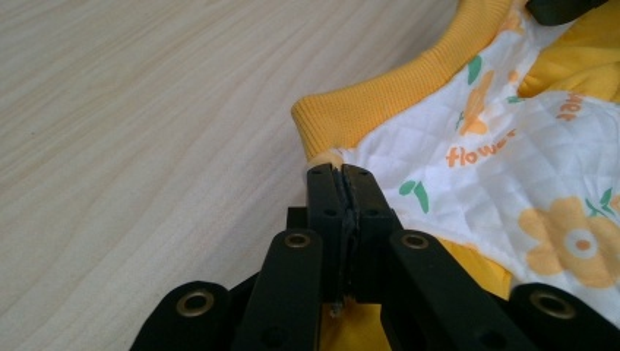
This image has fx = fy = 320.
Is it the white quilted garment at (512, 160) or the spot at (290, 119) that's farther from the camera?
The spot at (290, 119).

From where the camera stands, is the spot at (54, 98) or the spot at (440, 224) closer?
The spot at (440, 224).

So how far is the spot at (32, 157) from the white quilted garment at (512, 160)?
22 centimetres.

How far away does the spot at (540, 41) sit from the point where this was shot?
16 centimetres.

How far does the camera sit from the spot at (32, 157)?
15 centimetres.

